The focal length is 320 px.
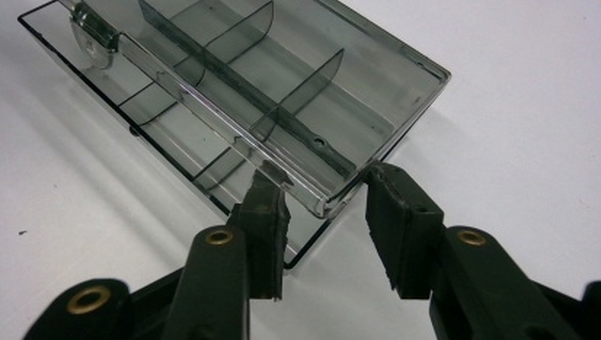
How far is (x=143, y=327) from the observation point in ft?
0.202

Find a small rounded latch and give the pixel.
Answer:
(90,38)

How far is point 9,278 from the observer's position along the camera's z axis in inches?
5.79

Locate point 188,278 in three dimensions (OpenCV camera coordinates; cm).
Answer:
(-2.1, 2.0, 5.9)

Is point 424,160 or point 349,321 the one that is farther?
point 424,160

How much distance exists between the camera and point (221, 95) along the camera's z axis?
0.198 metres

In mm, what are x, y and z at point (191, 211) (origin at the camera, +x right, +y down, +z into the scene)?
(-58, 22, 167)

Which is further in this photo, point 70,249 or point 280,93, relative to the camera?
point 280,93

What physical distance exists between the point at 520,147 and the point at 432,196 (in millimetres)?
76

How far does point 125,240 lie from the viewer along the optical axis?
15.8cm

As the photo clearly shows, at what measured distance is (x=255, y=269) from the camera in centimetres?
7.8

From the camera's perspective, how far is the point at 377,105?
20.7 centimetres

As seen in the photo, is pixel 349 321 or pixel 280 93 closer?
pixel 349 321

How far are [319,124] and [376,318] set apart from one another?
113 mm

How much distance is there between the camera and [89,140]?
0.181m

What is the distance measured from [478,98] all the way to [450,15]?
8.4 centimetres

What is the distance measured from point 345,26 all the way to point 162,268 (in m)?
0.164

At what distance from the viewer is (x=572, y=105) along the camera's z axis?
0.735ft
